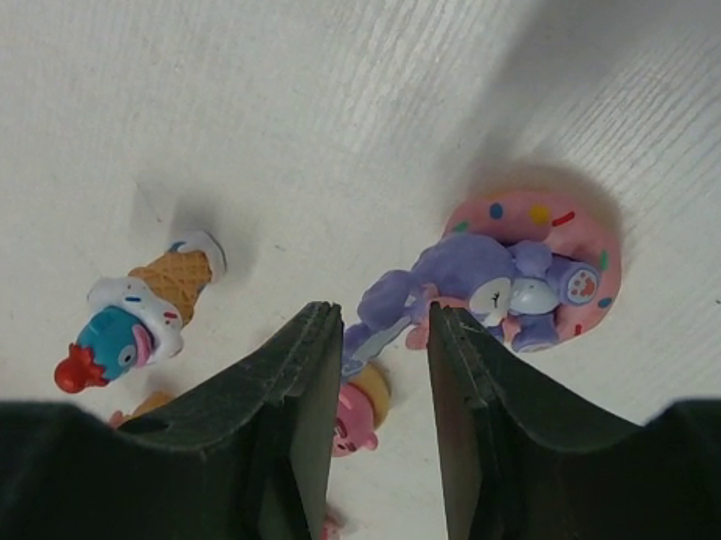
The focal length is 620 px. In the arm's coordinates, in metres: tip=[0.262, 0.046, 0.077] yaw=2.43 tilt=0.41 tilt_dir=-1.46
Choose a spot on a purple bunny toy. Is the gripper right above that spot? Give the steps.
Purple bunny toy: at (520, 281)
Spot straight below the gripper: (445, 142)
Error right in the picture ≈ 0.033 m
Error up in the picture ≈ -0.029 m
Picture right, in the arm's axes = (cos(yaw), sin(yaw)) = (cos(2.43), sin(2.43)) = (-0.757, 0.653)
Picture up, in the arm's axes = (-sin(yaw), cos(yaw)) = (-0.653, -0.757)
Move = error right × picture right + error up × picture up = 0.033 × (-0.757, 0.653) + (-0.029) × (-0.653, -0.757) = (-0.006, 0.044) m
Goal = tip + move = (0.262, 0.046) + (-0.006, 0.044) = (0.256, 0.090) m
Length of the move = √((-0.006)² + 0.044²) = 0.044 m
Lined up (within 0.02 m)? 0.044 ≥ 0.02, so no
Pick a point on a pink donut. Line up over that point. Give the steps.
Pink donut: at (512, 216)
Spot straight below the gripper: (445, 142)
Error right in the picture ≈ 0.027 m
Error up in the picture ≈ -0.011 m
Picture right, in the arm's axes = (cos(yaw), sin(yaw)) = (cos(2.43), sin(2.43)) = (-0.757, 0.653)
Picture up, in the arm's axes = (-sin(yaw), cos(yaw)) = (-0.653, -0.757)
Move = error right × picture right + error up × picture up = 0.027 × (-0.757, 0.653) + (-0.011) × (-0.653, -0.757) = (-0.013, 0.026) m
Goal = tip + move = (0.262, 0.046) + (-0.013, 0.026) = (0.249, 0.072) m
Length of the move = √((-0.013)² + 0.026²) = 0.029 m
Lined up before the move (within 0.02 m)? 0.029 ≥ 0.02, so no
